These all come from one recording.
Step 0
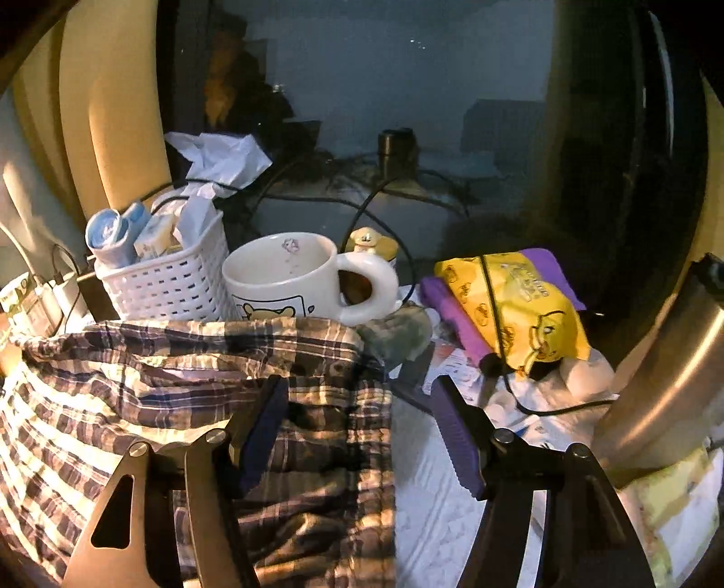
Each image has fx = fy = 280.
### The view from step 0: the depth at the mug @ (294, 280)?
The mug @ (294, 280) has a depth from the camera of 19.4 cm.

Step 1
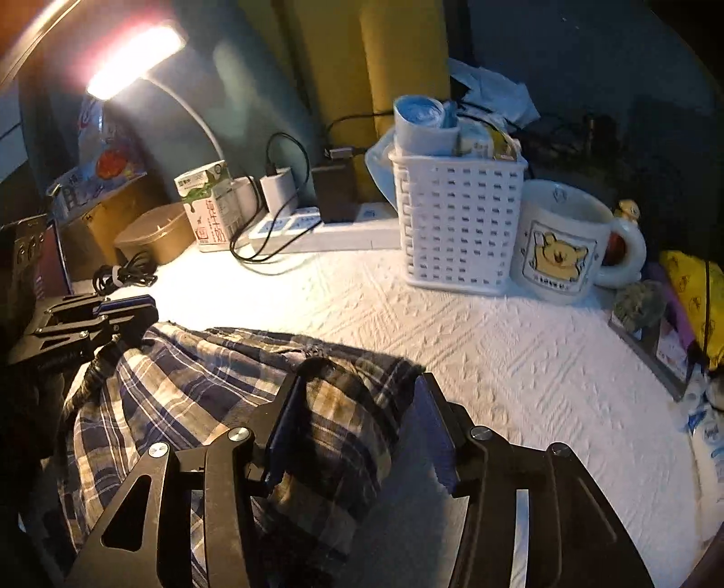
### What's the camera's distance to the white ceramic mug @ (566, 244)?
The depth of the white ceramic mug @ (566, 244) is 16.5 cm.

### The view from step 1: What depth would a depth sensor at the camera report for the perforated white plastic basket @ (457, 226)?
The perforated white plastic basket @ (457, 226) lies at roughly 18.8 cm from the camera.

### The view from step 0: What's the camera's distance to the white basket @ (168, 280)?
In camera coordinates, the white basket @ (168, 280) has a depth of 16.0 cm.

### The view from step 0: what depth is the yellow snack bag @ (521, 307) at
The scene depth at the yellow snack bag @ (521, 307) is 18.3 cm.

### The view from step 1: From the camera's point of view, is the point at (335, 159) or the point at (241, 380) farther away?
Seen from the camera, of the point at (241, 380) and the point at (335, 159) the further one is the point at (335, 159).

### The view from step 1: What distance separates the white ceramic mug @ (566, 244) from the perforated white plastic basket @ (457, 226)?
The direct distance between the white ceramic mug @ (566, 244) and the perforated white plastic basket @ (457, 226) works out to 9.0 cm.

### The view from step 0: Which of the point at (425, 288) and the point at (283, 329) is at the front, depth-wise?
Comparing the point at (425, 288) and the point at (283, 329), the smaller distance from the camera belongs to the point at (283, 329).

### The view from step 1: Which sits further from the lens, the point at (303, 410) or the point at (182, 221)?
Between the point at (182, 221) and the point at (303, 410), the more distant from the lens is the point at (182, 221).

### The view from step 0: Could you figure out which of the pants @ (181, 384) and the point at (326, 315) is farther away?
Of the pants @ (181, 384) and the point at (326, 315), the one sitting further away is the point at (326, 315).

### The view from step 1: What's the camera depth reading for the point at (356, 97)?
The point at (356, 97) appears at a camera distance of 21.8 cm.

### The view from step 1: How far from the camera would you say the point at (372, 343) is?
The depth of the point at (372, 343) is 20.2 cm.

